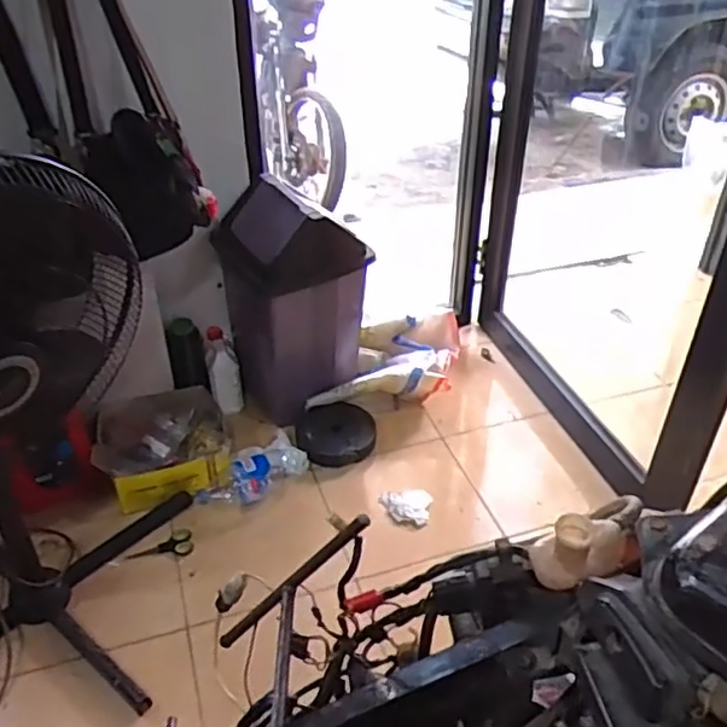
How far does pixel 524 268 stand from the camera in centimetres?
245.5

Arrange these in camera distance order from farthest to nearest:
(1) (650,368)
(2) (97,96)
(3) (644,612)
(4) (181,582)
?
(1) (650,368) → (4) (181,582) → (2) (97,96) → (3) (644,612)

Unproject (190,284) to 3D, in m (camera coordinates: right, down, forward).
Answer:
(-0.384, -0.175, 1.575)

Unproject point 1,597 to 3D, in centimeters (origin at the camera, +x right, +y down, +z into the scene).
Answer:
(-68.7, 44.4, 135.1)

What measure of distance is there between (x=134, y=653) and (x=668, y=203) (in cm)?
230.0

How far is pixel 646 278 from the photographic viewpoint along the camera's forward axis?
2224mm

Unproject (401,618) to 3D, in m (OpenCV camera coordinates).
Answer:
(0.032, 0.215, 0.598)

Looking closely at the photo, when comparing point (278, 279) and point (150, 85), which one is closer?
point (150, 85)

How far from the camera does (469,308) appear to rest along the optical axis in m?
2.006

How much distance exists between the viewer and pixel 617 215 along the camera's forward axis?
102.46 inches

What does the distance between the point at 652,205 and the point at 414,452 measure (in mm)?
1504

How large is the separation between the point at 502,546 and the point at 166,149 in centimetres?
93.4

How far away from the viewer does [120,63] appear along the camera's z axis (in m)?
1.237

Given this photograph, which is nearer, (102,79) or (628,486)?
(102,79)

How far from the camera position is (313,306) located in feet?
4.902

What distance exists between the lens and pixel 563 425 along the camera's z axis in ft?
5.628

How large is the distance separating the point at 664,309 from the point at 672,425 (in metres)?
0.896

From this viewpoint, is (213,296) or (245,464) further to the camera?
(213,296)

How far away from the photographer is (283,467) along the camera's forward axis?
1507 mm

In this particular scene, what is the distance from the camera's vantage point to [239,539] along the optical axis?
143.9 centimetres

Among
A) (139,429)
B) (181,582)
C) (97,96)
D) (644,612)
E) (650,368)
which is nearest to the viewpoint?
(644,612)

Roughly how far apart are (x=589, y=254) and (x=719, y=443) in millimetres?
1143

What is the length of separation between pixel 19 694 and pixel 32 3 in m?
1.111
